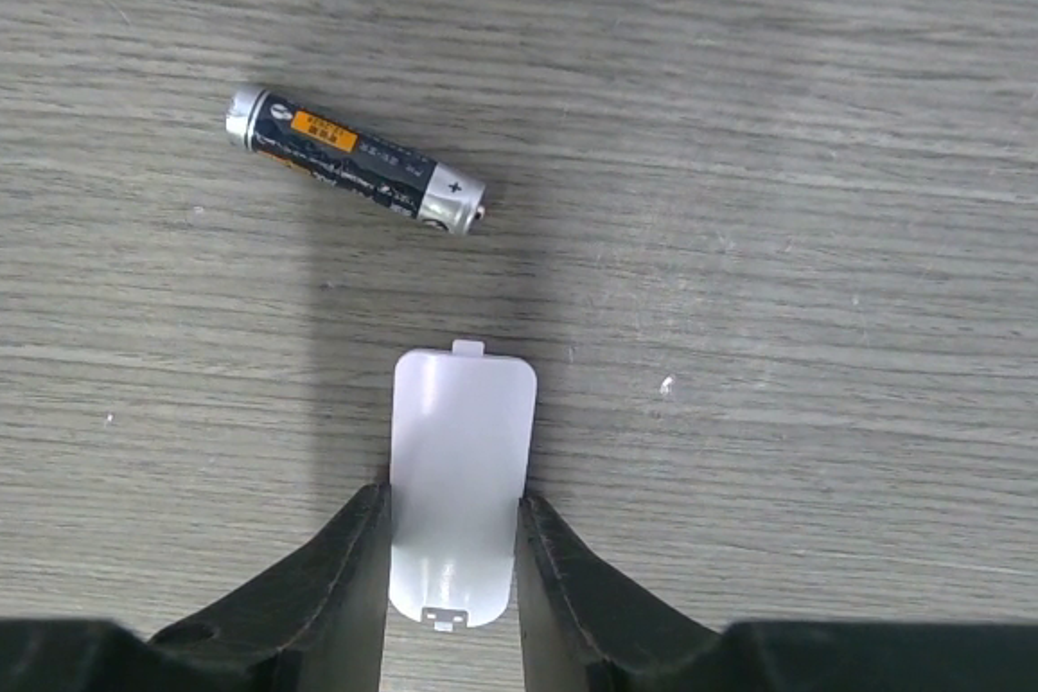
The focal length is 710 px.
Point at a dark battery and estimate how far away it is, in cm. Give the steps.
Position in the image: (358, 160)
Opposite edges: (229, 108), (483, 213)
Span in the image = √((483 − 229)² + (213 − 108)²) = 275 px
True span ≈ 4.3 cm
Depth = focal length × true span / span in the image = 710 × 4.3 / 275 = 11.1 cm
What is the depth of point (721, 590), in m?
0.159
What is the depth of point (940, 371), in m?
0.133
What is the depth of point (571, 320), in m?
0.131
